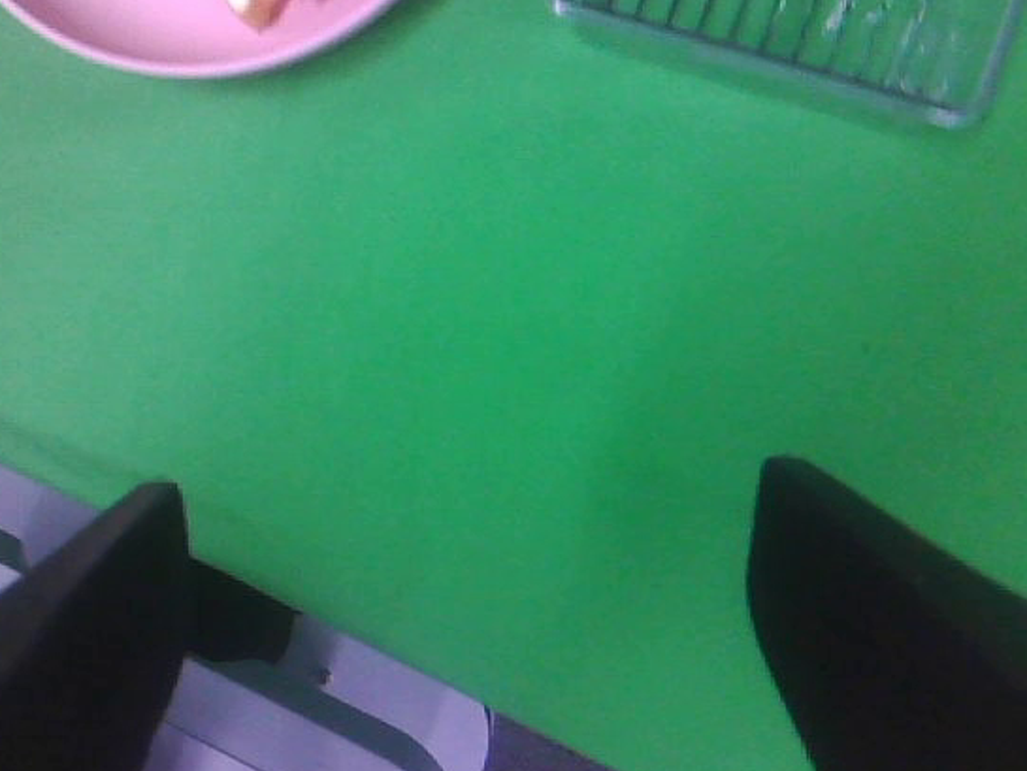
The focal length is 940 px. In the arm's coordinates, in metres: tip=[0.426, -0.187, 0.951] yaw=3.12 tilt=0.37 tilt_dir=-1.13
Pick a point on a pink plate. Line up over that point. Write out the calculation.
Pink plate: at (125, 6)
Where the gripper would land: (544, 364)
Error right in the image: about -0.158 m
Error up in the image: about 0.130 m
Image right, in the arm's axes = (cos(yaw), sin(yaw)) = (cos(3.12), sin(3.12)) = (-1.000, 0.022)
Image up, in the arm's axes = (-sin(yaw), cos(yaw)) = (-0.022, -1.000)
Move = error right * image right + error up * image up = -0.158 * (-1.000, 0.022) + 0.130 * (-0.022, -1.000) = (0.155, -0.133) m
Target = tip + move = (0.426, -0.187) + (0.155, -0.133) = (0.581, -0.320) m
Distance to move = sqrt(0.155^2 + (-0.133)^2) = 0.204 m
Already lined up (within 0.02 m)? 0.204 >= 0.02, so no
